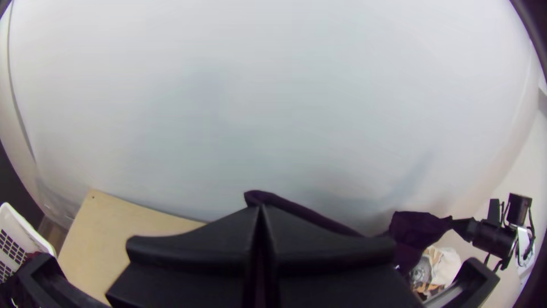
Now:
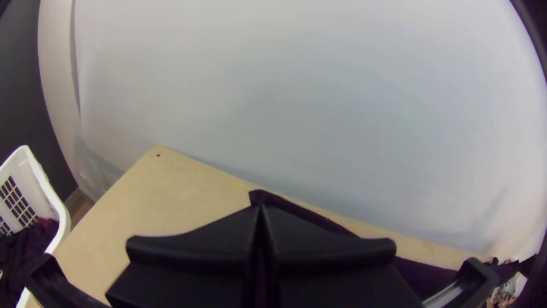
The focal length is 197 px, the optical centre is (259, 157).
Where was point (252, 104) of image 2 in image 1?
[131, 168]
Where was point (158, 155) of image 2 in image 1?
[93, 197]
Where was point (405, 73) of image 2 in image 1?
[216, 138]
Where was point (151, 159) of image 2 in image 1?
[90, 200]
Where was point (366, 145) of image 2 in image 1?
[206, 183]
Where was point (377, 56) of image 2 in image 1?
[190, 132]
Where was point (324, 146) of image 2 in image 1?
[180, 187]
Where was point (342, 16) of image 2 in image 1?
[159, 112]
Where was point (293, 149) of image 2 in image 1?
[163, 189]
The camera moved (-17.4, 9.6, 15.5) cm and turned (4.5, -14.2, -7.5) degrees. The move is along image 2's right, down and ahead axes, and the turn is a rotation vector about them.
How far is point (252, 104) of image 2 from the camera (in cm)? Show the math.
Match in image 1: (131, 168)
Lens distortion: too large to triangulate
Estimated depth ≈ 26.3 cm
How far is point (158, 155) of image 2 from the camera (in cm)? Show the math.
Match in image 1: (93, 197)
Lens distortion: too large to triangulate
Estimated depth ≈ 32.5 cm
